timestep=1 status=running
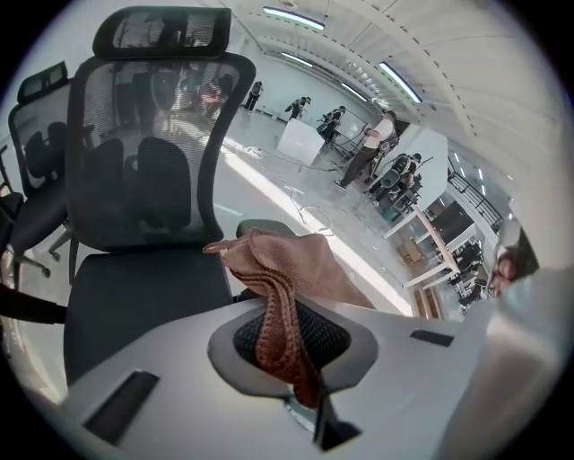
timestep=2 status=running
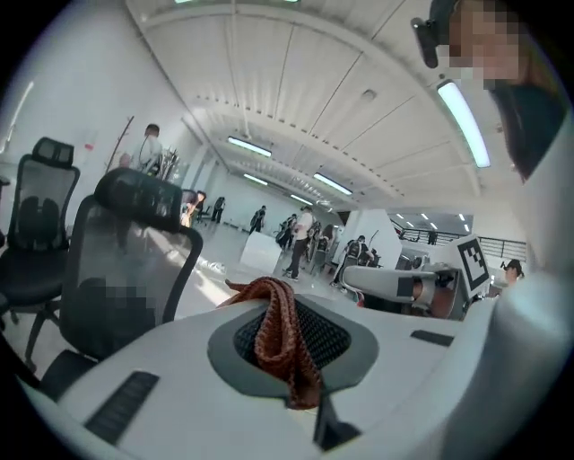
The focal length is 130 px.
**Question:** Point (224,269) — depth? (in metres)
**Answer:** 2.22 meters.

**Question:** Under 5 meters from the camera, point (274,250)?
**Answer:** Yes.

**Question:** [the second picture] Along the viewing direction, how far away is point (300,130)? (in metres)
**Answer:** 2.37 meters.

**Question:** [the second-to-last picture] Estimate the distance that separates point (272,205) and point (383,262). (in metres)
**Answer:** 1.72 meters.

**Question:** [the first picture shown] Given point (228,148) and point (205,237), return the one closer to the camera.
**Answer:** Point (205,237).

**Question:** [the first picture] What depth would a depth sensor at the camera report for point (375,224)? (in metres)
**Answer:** 2.33 meters.

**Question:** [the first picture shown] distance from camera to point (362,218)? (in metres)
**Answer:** 2.20 meters.

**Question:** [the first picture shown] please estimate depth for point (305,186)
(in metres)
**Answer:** 1.97 meters.

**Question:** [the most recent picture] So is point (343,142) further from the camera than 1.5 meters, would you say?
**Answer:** Yes.

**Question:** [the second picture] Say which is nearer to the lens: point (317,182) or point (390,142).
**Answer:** Point (390,142).

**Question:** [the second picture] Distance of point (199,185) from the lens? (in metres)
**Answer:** 4.35 meters.

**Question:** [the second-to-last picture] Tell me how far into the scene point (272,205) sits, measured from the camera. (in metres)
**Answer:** 1.39 meters.

